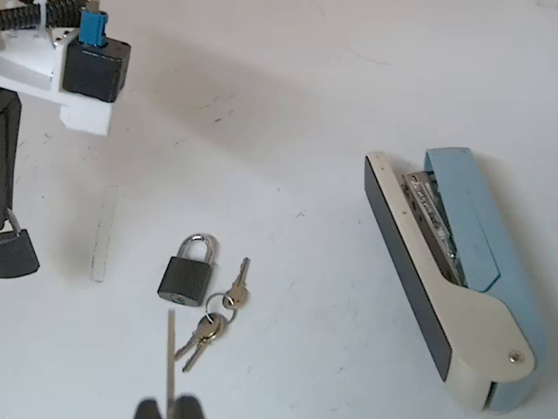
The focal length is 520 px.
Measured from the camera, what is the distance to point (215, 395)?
1.108 ft

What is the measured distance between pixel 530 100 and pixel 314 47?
0.184 meters

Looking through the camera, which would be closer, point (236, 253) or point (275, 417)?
point (275, 417)

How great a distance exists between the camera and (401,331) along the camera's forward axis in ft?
1.141

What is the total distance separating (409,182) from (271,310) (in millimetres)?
120

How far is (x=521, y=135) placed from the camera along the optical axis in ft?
1.377

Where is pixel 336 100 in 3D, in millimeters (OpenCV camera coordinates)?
(47, -91, 469)

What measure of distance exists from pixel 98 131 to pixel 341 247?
0.187m

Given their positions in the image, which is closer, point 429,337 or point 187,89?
point 429,337

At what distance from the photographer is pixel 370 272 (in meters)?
0.372

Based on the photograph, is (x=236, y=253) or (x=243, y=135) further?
(x=243, y=135)

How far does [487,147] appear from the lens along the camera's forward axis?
417 mm

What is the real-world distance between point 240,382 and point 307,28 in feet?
1.113

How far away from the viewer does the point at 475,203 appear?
0.350m

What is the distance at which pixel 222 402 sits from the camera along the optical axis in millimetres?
334

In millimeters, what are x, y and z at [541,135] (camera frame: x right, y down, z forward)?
(180, -53, 417)

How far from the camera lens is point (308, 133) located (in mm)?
451

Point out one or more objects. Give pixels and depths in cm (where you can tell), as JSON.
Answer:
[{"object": "white bracket", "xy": [21, 72], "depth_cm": 25.7}, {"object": "worktop", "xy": [457, 61], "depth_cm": 47.4}, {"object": "little padlock", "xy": [9, 259], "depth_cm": 33.1}, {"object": "thin key", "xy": [169, 349]}, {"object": "blue plug", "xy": [91, 29], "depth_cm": 25.4}]
